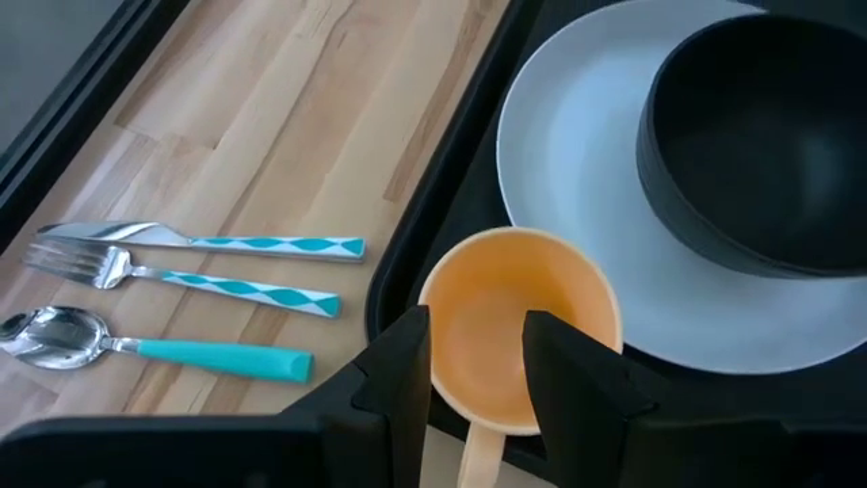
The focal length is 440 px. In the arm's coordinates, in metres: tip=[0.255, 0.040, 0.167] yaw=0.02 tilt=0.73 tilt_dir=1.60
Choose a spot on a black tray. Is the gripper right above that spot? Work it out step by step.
Black tray: at (822, 388)
Where the gripper would land: (459, 382)
Offset right in the image ~ 0.213 m
Offset up in the image ~ -0.005 m
Image right, in the arm's axes = (cos(yaw), sin(yaw)) = (cos(0.02), sin(0.02)) = (1.000, 0.020)
Image up, in the arm's axes = (-sin(yaw), cos(yaw)) = (-0.020, 1.000)
Move = offset right * image right + offset up * image up = 0.213 * (1.000, 0.020) + (-0.005) * (-0.020, 1.000) = (0.213, -0.001) m
New position = tip + move = (0.255, 0.040) + (0.213, -0.001) = (0.468, 0.039) m
Length of the move = sqrt(0.213**2 + (-0.001)**2) = 0.213 m
Lined up (within 0.02 m)? 0.213 >= 0.02, so no
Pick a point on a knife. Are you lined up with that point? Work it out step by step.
Knife: at (130, 232)
Where the gripper would land: (459, 382)
Offset right in the image ~ -0.223 m
Offset up in the image ~ 0.099 m
Image right, in the arm's axes = (cos(yaw), sin(yaw)) = (cos(0.02), sin(0.02)) = (1.000, 0.020)
Image up, in the arm's axes = (-sin(yaw), cos(yaw)) = (-0.020, 1.000)
Move = offset right * image right + offset up * image up = -0.223 * (1.000, 0.020) + 0.099 * (-0.020, 1.000) = (-0.225, 0.095) m
New position = tip + move = (0.255, 0.040) + (-0.225, 0.095) = (0.030, 0.135) m
Length of the move = sqrt((-0.225)**2 + 0.095**2) = 0.244 m
Lined up (within 0.02 m)? 0.244 >= 0.02, so no
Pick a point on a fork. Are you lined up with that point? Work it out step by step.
Fork: at (91, 263)
Where the gripper would land: (459, 382)
Offset right in the image ~ -0.246 m
Offset up in the image ~ 0.077 m
Image right, in the arm's axes = (cos(yaw), sin(yaw)) = (cos(0.02), sin(0.02)) = (1.000, 0.020)
Image up, in the arm's axes = (-sin(yaw), cos(yaw)) = (-0.020, 1.000)
Move = offset right * image right + offset up * image up = -0.246 * (1.000, 0.020) + 0.077 * (-0.020, 1.000) = (-0.248, 0.072) m
New position = tip + move = (0.255, 0.040) + (-0.248, 0.072) = (0.007, 0.112) m
Length of the move = sqrt((-0.248)**2 + 0.072**2) = 0.258 m
Lined up (within 0.02 m)? 0.258 >= 0.02, so no
